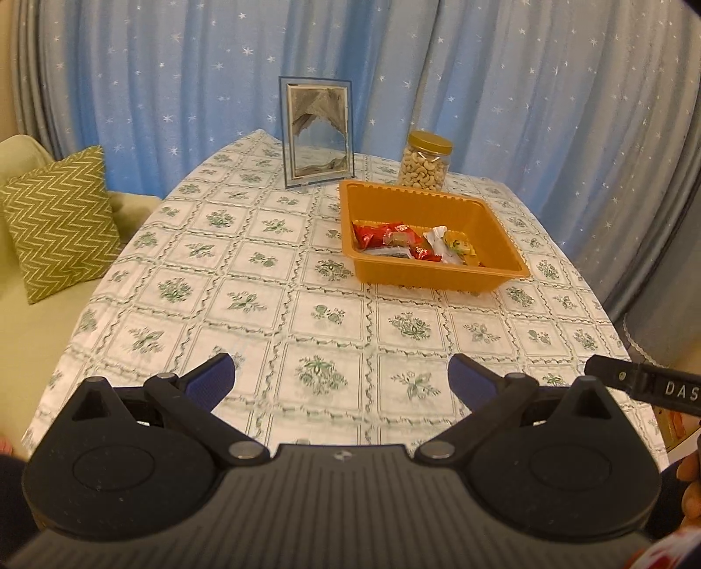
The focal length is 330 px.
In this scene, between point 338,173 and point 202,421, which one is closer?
point 202,421

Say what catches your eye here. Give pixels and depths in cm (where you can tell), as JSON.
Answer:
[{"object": "green zigzag cushion", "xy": [57, 219]}, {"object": "snacks", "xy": [394, 241], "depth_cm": 47.9}, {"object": "orange tray", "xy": [438, 276], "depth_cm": 42.6}, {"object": "pale yellow-green sofa", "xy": [26, 333]}]

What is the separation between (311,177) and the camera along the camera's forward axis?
0.629 m

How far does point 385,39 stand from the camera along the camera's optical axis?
661 millimetres

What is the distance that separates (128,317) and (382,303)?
0.322m

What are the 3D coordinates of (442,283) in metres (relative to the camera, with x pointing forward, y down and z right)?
(0.444, 0.010, 0.141)

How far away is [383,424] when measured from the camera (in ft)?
0.949

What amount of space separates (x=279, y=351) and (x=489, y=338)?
26.6 cm

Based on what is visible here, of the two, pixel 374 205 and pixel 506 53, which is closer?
pixel 374 205

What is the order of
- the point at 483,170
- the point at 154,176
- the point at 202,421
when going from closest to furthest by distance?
the point at 202,421
the point at 483,170
the point at 154,176

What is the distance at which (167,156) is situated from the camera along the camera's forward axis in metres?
0.910

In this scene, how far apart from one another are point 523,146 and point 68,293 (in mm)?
1493

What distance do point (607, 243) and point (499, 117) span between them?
2.627 feet

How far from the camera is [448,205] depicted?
1.822ft

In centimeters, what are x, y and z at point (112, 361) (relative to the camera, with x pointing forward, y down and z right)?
(28.4, 9.2, -25.0)

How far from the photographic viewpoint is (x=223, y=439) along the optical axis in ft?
0.204

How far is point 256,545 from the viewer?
3.5 centimetres

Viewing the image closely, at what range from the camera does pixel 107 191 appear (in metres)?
0.783
